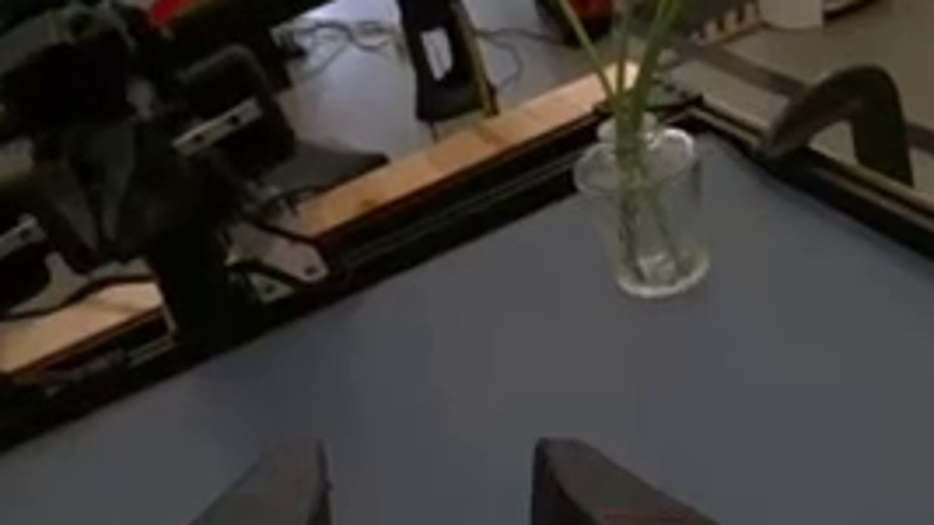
> Would the vase have to move leftward in the picture to reach its centre?
yes
> If the vase were slid straight up to the top edge of the photo, would it still be in the left half?
no
